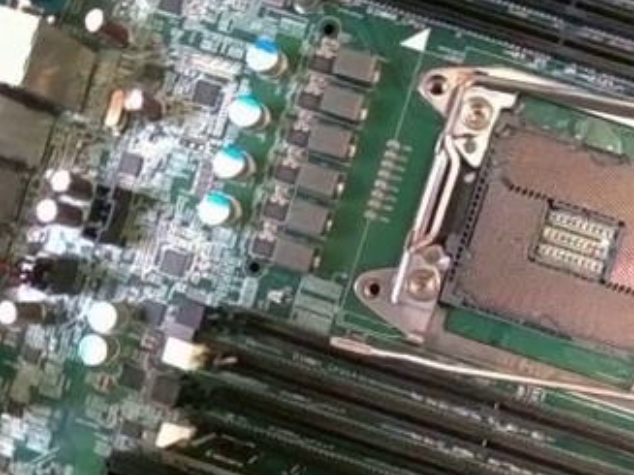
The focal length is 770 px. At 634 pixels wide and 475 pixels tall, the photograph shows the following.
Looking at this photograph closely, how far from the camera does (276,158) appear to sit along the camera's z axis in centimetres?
21.1

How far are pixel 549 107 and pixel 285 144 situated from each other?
70mm

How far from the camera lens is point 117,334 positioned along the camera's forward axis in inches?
8.46

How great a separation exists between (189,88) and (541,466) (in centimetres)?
13.8

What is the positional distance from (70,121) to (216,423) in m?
0.092

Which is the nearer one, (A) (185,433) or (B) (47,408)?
(A) (185,433)

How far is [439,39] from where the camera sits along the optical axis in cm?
20.5

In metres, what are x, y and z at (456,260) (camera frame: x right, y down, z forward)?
(0.037, 0.006, 0.197)

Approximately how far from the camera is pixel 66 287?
0.217 meters

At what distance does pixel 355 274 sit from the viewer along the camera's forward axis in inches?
8.06

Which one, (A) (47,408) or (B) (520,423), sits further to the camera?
(A) (47,408)

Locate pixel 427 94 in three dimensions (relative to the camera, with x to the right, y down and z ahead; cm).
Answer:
(2.9, -3.7, 20.2)

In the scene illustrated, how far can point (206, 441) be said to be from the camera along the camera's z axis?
0.195 meters

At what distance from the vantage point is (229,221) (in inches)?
8.18

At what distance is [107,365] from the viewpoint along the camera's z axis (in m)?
0.217

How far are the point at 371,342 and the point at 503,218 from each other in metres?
0.048
